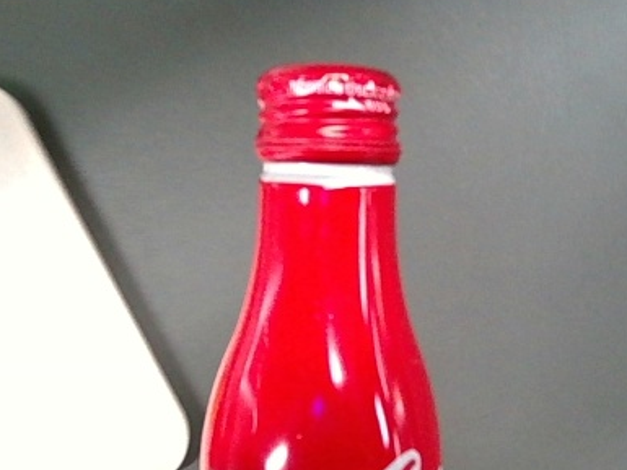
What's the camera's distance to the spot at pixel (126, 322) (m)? Around 0.392 m.
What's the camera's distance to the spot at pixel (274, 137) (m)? Around 0.113 m.
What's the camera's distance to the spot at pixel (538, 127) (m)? Around 0.362 m.
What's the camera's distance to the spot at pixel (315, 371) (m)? Around 0.106 m.
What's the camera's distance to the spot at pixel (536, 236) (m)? Around 0.367 m.
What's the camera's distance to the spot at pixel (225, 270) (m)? Around 0.386 m.
